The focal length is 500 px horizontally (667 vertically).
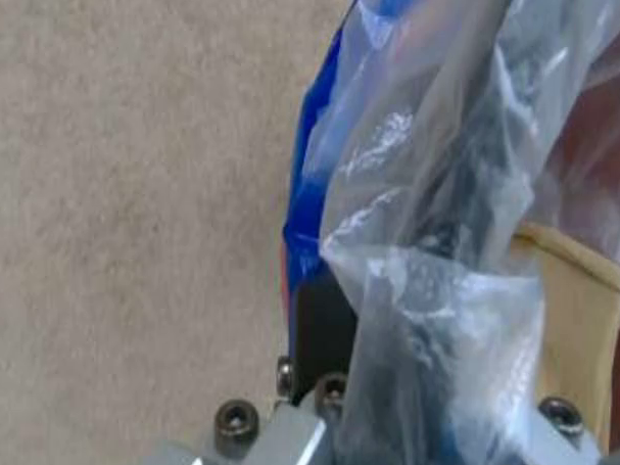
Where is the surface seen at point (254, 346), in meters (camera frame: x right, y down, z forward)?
(-0.049, 0.076, 0.438)

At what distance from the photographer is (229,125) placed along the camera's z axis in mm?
455

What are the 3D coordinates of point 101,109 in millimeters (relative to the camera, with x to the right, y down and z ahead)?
(-175, -77, 422)

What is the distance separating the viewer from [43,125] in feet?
1.334

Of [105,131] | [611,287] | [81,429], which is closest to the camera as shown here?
[611,287]

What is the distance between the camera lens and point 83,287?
0.400 m

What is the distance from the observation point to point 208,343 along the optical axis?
0.426m

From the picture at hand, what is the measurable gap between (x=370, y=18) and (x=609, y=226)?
0.353ft

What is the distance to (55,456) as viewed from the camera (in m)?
0.379

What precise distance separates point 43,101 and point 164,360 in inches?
7.34

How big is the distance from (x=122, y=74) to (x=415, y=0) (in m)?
0.362

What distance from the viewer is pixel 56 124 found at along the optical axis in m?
0.410

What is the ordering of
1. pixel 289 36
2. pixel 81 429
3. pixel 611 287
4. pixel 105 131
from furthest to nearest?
pixel 289 36 → pixel 105 131 → pixel 81 429 → pixel 611 287

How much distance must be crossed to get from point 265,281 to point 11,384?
209 mm

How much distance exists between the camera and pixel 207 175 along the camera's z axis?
17.45 inches

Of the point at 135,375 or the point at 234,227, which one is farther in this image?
the point at 234,227

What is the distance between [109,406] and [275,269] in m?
0.162

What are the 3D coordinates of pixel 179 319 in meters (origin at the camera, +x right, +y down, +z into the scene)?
(-0.111, 0.055, 0.421)

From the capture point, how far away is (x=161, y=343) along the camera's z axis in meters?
0.414

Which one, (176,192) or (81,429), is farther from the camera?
(176,192)

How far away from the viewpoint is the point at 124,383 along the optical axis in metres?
0.401

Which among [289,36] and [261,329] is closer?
[261,329]

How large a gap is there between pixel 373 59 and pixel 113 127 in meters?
0.345
